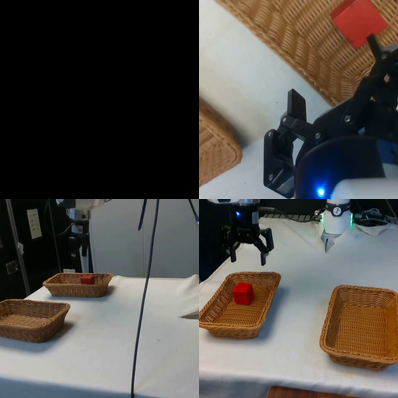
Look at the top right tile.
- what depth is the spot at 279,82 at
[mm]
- Looks like 447 millimetres.
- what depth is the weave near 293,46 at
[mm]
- Looks like 366 millimetres.
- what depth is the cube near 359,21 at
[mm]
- Looks like 312 millimetres.
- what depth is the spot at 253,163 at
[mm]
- Looks like 567 millimetres.
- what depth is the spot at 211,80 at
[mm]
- Looks like 457 millimetres.
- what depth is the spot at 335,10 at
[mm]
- Looks like 342 millimetres.
